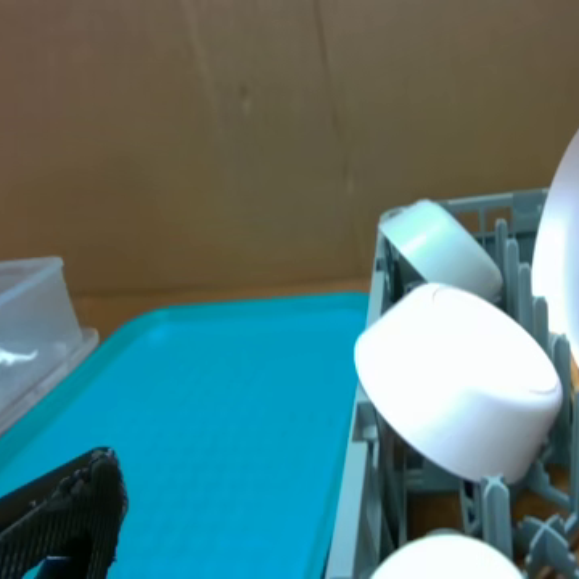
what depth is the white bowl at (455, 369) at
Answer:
About 244 millimeters.
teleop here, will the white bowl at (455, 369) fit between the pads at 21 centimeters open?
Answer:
Yep.
